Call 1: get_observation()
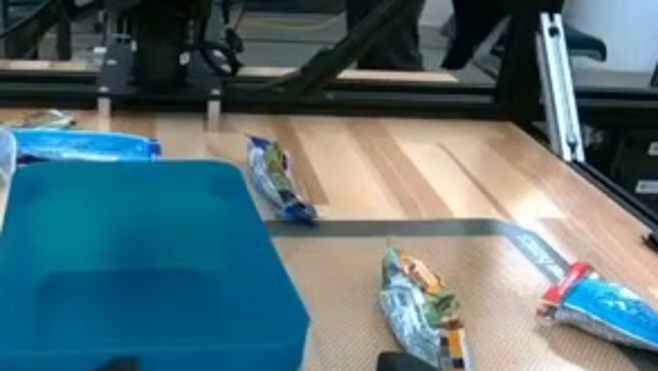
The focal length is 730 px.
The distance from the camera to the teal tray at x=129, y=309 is 39.5 cm.
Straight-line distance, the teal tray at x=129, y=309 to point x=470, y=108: 50.4 cm.
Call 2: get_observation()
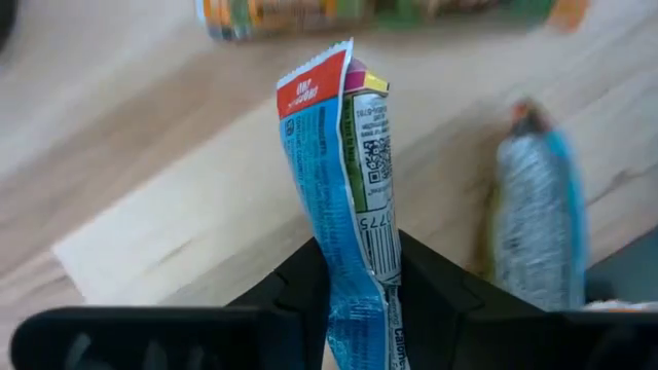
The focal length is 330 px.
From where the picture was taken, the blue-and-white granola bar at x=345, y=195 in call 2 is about 8.1 cm away.
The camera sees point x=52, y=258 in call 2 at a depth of 14.6 cm.
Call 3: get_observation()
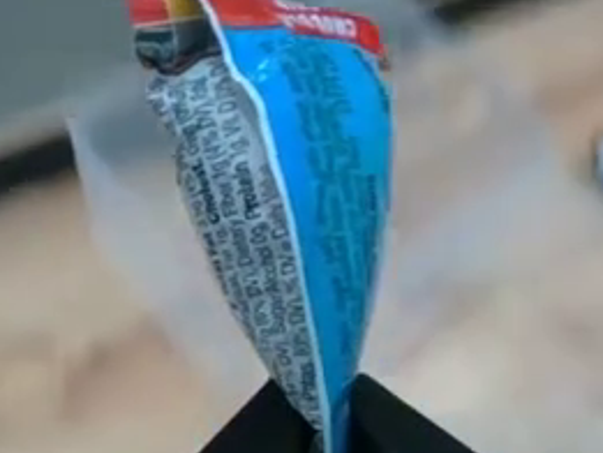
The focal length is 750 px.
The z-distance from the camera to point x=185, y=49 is 9.6 cm.
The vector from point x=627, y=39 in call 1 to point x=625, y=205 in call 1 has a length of 316.5 cm.
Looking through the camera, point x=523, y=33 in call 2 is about 12.6 cm away.
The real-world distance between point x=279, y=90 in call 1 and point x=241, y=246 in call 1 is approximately 38.2 cm.
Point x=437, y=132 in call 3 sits 47.1 cm from the camera.
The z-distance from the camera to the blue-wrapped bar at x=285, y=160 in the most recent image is 9.2 cm.
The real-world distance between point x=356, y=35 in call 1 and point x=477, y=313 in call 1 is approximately 39.6 cm.
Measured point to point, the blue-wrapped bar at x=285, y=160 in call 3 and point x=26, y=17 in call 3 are 170.9 cm apart.
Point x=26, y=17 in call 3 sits 162.9 cm from the camera.
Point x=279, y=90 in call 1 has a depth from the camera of 76.2 cm.
